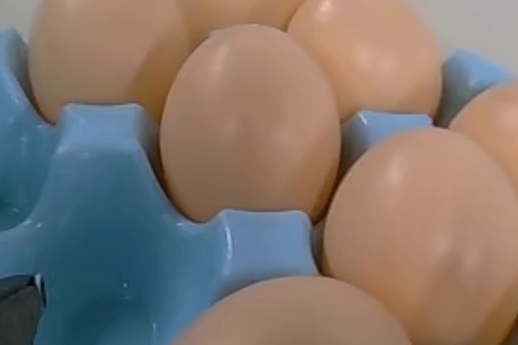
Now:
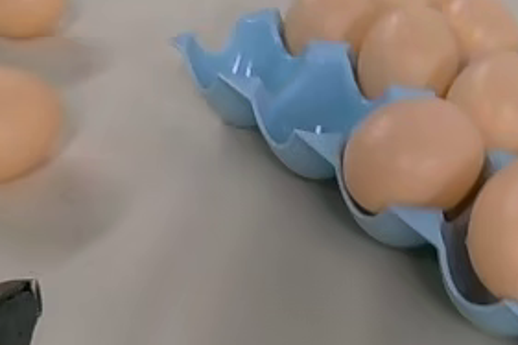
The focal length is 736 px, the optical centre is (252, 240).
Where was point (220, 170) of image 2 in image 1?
out of view
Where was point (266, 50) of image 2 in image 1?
[0, 120]
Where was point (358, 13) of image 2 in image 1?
[156, 35]
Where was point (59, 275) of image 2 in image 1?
out of view
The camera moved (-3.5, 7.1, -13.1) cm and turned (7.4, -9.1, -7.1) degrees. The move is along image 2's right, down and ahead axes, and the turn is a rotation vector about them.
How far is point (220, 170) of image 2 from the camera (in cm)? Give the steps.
Match in image 1: out of view, so can't triangulate
Depth ~ 28.9 cm
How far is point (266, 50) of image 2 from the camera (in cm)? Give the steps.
Match in image 1: (0, 120)
Lens distortion: small
Without the rotation = (0, 120) rotated by (-7.4, 9.1, 7.1) degrees = (137, 197)
Shift in y = 197 - 50 = 147 px
Pixels from centre = 197 - 240 = -43 px
Depth = (focal length * move down - pixels from centre * move ahead) / shift = (736 * 7.1 - (-43) * (-13.1)) / 147 = (5225.6 - 563.3) / 147 = 4662.3 / 147 = 31.7 cm
